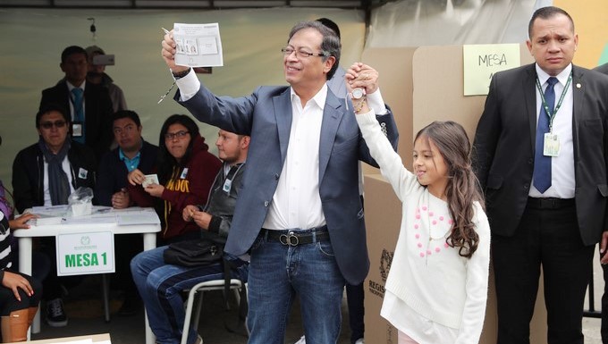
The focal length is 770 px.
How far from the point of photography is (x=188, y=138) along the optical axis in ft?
15.8

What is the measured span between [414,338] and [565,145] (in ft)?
3.67

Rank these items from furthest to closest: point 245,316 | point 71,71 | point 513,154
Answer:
point 71,71
point 245,316
point 513,154

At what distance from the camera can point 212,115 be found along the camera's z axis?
269cm

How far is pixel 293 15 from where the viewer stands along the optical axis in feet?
21.5

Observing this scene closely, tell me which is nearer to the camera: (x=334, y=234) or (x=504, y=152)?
(x=334, y=234)

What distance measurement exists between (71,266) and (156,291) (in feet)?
1.78

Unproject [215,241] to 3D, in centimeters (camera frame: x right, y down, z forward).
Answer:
(-48, 38, 417)

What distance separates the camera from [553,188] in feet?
10.7

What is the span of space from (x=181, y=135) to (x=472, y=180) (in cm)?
249

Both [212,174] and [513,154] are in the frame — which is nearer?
[513,154]

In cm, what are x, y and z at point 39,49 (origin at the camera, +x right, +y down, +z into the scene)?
(-222, -103, 643)

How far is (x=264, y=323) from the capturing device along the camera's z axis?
282 cm

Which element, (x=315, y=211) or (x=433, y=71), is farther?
(x=433, y=71)

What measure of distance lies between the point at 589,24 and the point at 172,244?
276 centimetres

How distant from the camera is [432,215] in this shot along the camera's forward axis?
2750 mm

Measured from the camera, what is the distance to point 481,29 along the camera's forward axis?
4363 millimetres

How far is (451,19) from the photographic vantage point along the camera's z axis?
4754 mm

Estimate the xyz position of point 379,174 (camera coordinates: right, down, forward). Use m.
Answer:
(0.40, 0.01, 4.03)

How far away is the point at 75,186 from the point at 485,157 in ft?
9.95

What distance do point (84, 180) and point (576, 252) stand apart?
3370mm

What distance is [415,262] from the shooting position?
2.74m

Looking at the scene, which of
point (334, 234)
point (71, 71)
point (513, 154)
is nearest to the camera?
point (334, 234)
